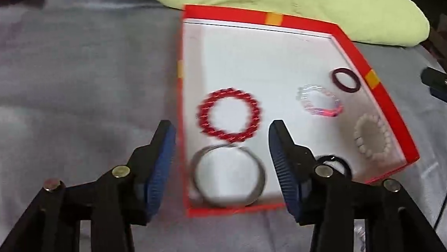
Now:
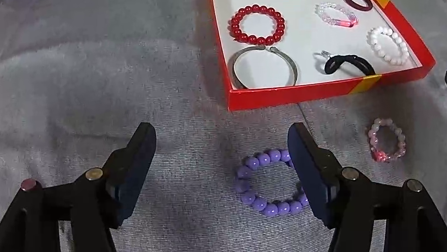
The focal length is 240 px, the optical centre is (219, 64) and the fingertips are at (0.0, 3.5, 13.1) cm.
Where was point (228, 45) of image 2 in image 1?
[193, 140]
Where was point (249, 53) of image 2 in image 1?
[216, 151]
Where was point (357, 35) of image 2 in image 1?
[340, 126]
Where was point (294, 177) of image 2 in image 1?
out of view
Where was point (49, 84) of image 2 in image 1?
[6, 152]
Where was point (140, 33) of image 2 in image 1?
[102, 108]
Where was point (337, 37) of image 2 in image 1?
[317, 130]
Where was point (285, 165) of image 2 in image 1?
out of view
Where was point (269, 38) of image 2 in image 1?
[240, 135]
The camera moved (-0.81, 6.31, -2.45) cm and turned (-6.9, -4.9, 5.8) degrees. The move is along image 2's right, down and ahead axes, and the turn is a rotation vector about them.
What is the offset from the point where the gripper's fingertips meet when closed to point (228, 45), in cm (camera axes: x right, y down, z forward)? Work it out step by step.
Same point in image 1: (193, 140)
Lens distortion: small
With the camera's turn undone = (193, 140) rotated by (6.9, 4.9, -5.8) degrees = (220, 110)
Disparity in y = 110 - 45 = 65 px
Pixels from centre = 110 - 64 = 46 px
Depth = (focal length * move down - pixels from centre * move ahead) / disparity = (240 * 6.31 - 46 * (-2.45)) / 65 = (1514.4 - (-112.7)) / 65 = 1627.1 / 65 = 25.0 cm
Right of the camera = (x - centre x) * depth / focal length = (228 - 219) * 25.0 / 240 = 0.9 cm
Down from the camera = (y - centre y) * depth / focal length = (45 - 64) * 25.0 / 240 = -2.0 cm
From the fingertips = (right, down, depth) - fingertips = (0.9, -2.0, 25.0) - (0.0, 3.5, 13.1) = (0.9, -5.5, 11.9) cm
Between the fingers? no
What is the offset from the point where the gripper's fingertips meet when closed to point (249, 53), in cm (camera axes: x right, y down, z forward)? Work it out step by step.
Same point in image 1: (216, 151)
Lens distortion: small
With the camera's turn undone = (216, 151) rotated by (6.9, 4.9, -5.8) degrees = (243, 119)
Disparity in y = 119 - 53 = 66 px
Pixels from centre = 119 - 64 = 55 px
Depth = (focal length * move down - pixels from centre * move ahead) / disparity = (240 * 6.31 - 55 * (-2.45)) / 66 = (1514.4 - (-134.75)) / 66 = 1649.15 / 66 = 25.0 cm
Right of the camera = (x - centre x) * depth / focal length = (249 - 219) * 25.0 / 240 = 3.1 cm
Down from the camera = (y - centre y) * depth / focal length = (53 - 64) * 25.0 / 240 = -1.1 cm
From the fingertips = (right, down, depth) - fingertips = (3.1, -1.1, 25.0) - (0.0, 3.5, 13.1) = (3.1, -4.6, 11.9) cm
Between the fingers? no
